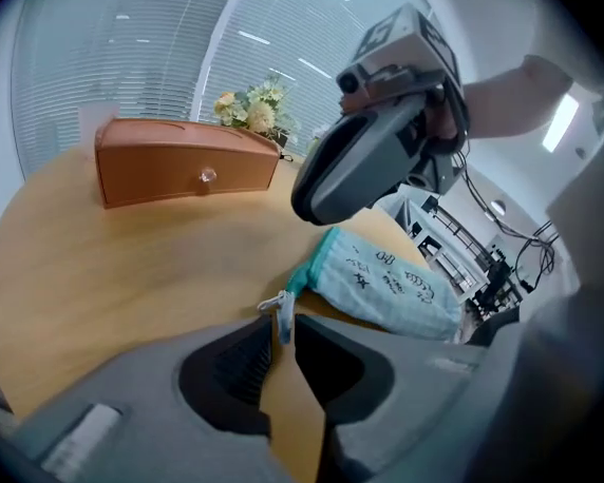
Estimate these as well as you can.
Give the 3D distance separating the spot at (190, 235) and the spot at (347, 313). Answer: 16.4 cm
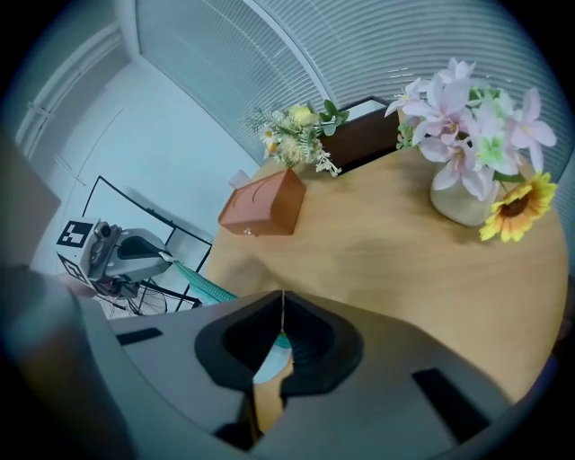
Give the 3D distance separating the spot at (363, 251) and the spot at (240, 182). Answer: 48.1 cm
